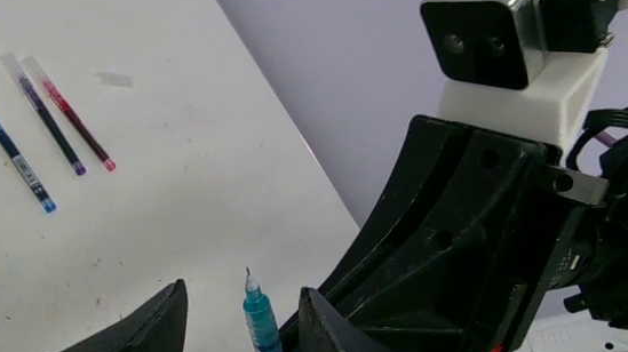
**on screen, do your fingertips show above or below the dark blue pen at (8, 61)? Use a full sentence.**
The fingertips appear below the dark blue pen at (8, 61) in the photo.

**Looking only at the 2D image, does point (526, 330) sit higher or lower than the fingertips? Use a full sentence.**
In the 2D image, point (526, 330) appears lower than the fingertips.

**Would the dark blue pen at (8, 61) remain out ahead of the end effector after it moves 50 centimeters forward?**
nope

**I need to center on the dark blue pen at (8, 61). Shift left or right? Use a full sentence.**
In the photo, the dark blue pen at (8, 61) is found to the left of the gripper.

